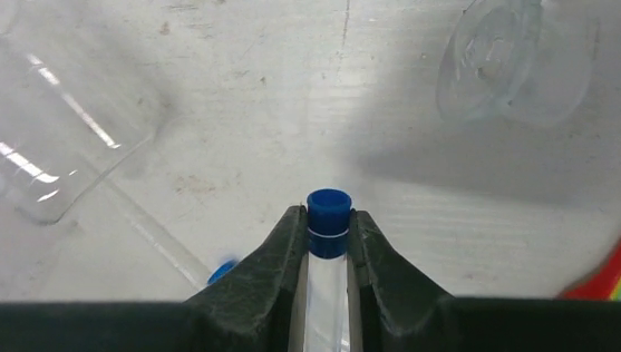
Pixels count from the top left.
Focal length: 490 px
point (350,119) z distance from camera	0.158 m
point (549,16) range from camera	0.120 m
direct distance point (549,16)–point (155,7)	0.122 m
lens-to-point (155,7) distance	0.163 m
